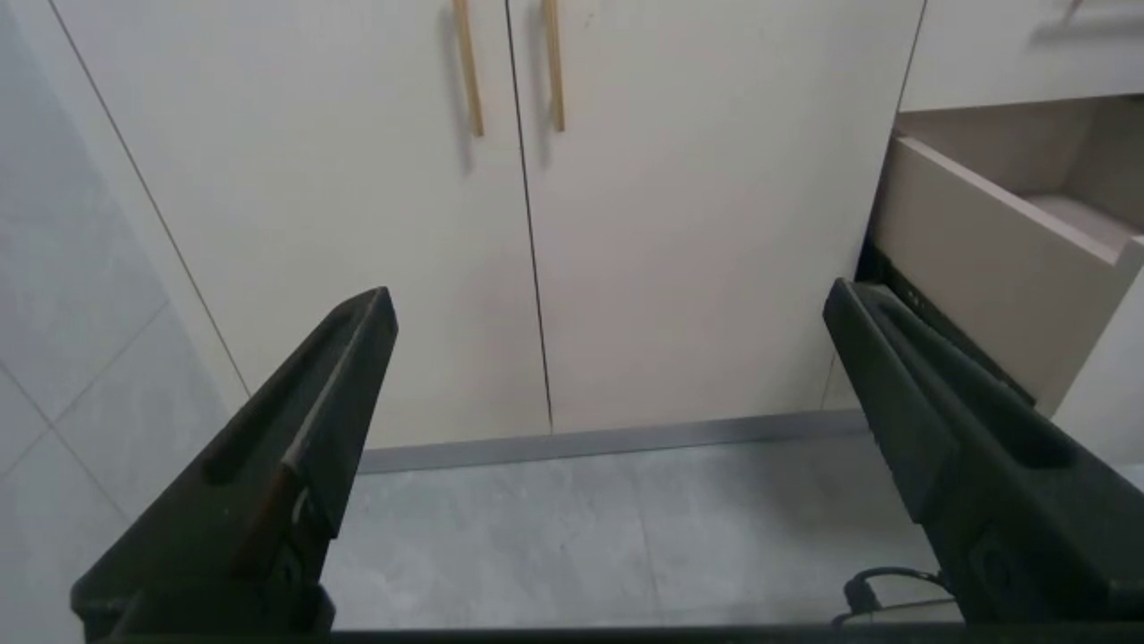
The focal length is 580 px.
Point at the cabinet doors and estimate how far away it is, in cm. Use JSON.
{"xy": [510, 197], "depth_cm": 65.4}
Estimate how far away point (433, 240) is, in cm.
67.4
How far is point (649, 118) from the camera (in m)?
0.615
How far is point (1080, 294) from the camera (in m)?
0.464
